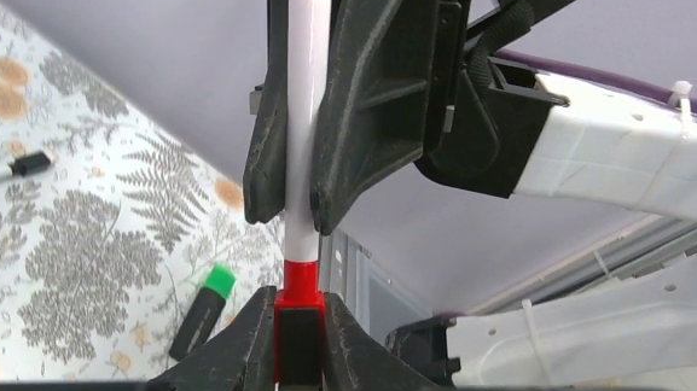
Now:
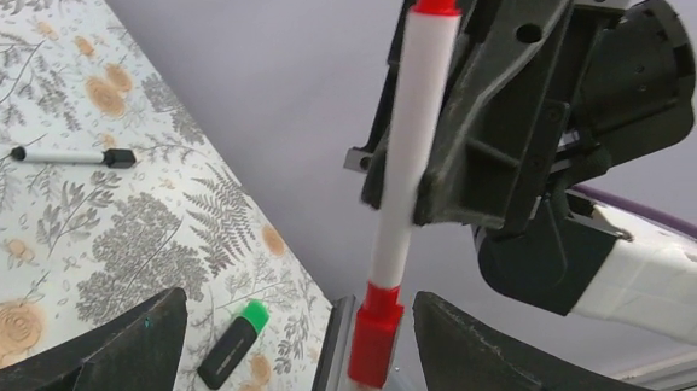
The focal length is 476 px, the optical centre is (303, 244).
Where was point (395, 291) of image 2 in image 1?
moved
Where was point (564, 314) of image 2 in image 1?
moved
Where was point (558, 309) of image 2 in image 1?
moved
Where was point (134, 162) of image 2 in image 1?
[49, 162]
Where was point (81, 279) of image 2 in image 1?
[21, 304]
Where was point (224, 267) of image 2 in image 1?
[178, 239]
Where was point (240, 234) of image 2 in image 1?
[191, 199]
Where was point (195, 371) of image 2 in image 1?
[166, 354]
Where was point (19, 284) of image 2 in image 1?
out of view
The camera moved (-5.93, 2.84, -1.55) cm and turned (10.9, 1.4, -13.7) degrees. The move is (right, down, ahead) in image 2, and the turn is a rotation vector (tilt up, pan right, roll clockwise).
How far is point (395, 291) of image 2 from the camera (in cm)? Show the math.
In image 1: it moved, so can't triangulate
Depth ≈ 12.4 cm
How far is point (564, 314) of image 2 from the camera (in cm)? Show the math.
In image 1: it moved, so can't triangulate
Depth ≈ 27.4 cm
